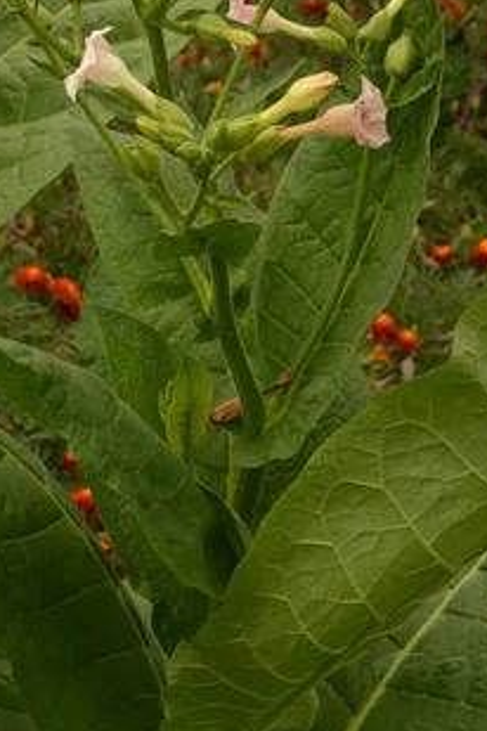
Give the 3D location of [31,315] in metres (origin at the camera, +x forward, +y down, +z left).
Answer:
(3.06, -0.07, 0.32)

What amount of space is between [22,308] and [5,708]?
1353 millimetres

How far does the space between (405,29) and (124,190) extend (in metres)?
0.25

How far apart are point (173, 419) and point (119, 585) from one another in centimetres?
17

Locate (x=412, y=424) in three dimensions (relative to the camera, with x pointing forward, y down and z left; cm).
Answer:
(130, 4, -11)

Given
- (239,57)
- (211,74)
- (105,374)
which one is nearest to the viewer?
(239,57)

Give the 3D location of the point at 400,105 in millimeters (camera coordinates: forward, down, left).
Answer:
(1342, -171, -103)

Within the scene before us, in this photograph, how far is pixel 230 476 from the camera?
58.0 inches

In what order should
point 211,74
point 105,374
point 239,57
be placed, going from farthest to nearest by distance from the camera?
point 211,74 → point 105,374 → point 239,57

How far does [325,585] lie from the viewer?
1.34 meters

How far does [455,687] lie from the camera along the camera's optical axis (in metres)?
1.55

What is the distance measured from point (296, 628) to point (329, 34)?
0.39 metres

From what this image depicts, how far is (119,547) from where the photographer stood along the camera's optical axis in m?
1.43

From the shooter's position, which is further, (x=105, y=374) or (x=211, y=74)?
(x=211, y=74)

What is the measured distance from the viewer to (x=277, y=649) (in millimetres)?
1369

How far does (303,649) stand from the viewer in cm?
137

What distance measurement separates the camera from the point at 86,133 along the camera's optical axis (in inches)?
59.9

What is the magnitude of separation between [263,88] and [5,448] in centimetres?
33

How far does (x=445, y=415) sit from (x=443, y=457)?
3 centimetres

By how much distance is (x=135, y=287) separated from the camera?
144cm

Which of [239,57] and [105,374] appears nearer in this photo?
[239,57]

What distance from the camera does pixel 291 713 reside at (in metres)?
1.49

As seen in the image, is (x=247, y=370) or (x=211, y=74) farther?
(x=211, y=74)
